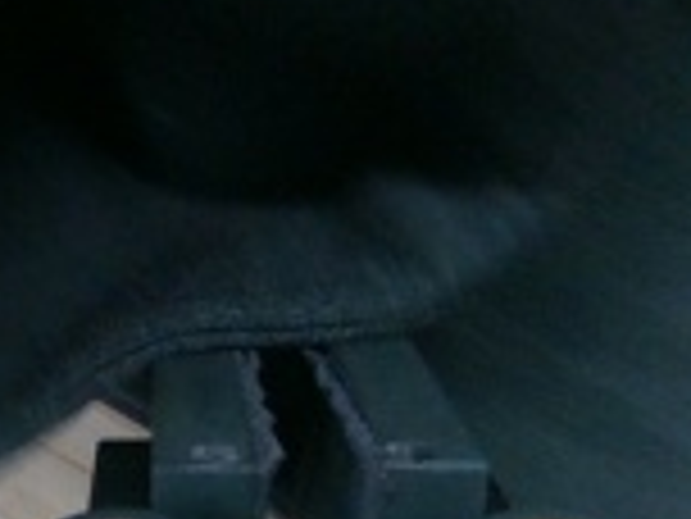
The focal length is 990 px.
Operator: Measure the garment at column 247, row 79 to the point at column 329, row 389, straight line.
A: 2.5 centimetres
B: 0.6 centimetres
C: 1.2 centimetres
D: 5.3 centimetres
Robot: D
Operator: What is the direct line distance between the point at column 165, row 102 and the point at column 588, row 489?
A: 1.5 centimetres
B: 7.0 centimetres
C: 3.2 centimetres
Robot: B
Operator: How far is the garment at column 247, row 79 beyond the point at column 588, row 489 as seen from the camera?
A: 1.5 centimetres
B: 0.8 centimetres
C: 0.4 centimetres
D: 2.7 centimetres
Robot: D
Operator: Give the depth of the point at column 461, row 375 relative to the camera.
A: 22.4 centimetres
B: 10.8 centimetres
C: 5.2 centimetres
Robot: B
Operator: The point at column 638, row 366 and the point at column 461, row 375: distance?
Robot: 1.7 centimetres
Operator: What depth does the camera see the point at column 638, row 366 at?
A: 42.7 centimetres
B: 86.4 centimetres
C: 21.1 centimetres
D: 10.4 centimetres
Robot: D
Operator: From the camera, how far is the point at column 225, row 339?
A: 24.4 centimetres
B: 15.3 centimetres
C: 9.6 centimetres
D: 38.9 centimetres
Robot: C
